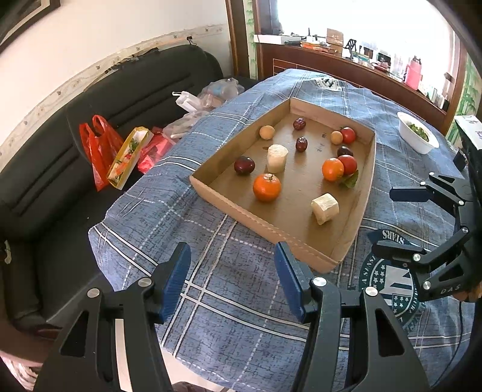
**Ignore everything else; how wide is the dark cherry seen at column 245, row 165, in m? A rough figure will do.**
0.03 m.

**How much distance separates the camera from the red tomato seen at column 348, row 134, in m? A rough figure will do.**
0.28 m.

**The cardboard tray seen at column 286, row 219 is how far from the dark cherry seen at column 245, row 165, in m? A rough figure will do.**
0.10 m.

**The cardboard tray seen at column 286, row 219 vs the dark cherry seen at column 245, row 165, which is nearer the lens?**
The cardboard tray.

